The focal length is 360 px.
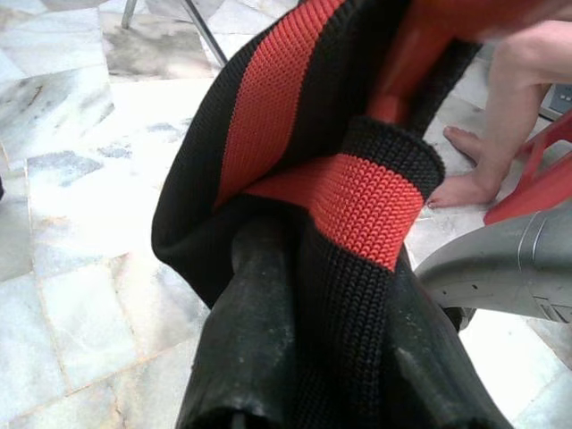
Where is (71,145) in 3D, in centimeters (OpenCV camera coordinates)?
(-56.5, -19.4, 94.1)

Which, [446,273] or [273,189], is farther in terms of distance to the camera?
[446,273]

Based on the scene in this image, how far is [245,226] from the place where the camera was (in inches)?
2.95

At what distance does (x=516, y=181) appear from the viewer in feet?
3.478

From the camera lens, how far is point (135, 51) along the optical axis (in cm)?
112.0

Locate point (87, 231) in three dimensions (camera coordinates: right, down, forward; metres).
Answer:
(-0.461, 0.031, 0.832)

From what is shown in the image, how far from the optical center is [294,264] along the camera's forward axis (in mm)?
62

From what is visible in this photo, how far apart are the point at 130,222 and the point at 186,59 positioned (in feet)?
1.903

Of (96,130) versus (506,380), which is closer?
(506,380)

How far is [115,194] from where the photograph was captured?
0.884 meters

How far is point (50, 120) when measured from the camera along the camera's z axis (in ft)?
3.193

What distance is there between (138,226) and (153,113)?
0.354m

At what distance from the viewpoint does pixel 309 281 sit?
6.1cm

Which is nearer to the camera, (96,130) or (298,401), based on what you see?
(298,401)

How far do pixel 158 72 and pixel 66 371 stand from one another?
0.837 metres

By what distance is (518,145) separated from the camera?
34.72 inches

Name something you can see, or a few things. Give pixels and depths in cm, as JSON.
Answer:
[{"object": "red stool leg", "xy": [538, 180], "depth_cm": 82.9}, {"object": "red-striped knit collar", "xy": [357, 201], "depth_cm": 6.0}]

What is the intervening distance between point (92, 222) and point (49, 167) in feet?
0.690
